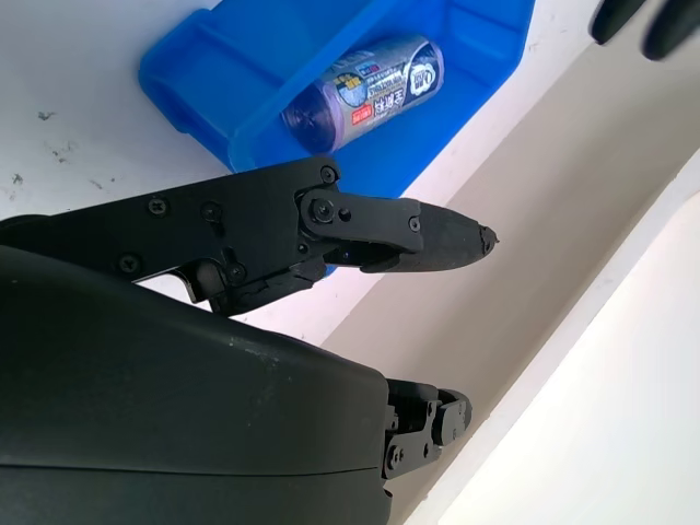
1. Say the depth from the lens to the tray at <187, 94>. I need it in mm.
Roughly 180 mm.
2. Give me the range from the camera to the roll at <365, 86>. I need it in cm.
Roughly 25.4 cm.
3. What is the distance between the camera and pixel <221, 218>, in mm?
Roughly 78 mm.
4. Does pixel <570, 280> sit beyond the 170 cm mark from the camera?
No.
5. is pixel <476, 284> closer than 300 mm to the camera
No.
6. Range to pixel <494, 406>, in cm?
Roughly 60.5 cm.
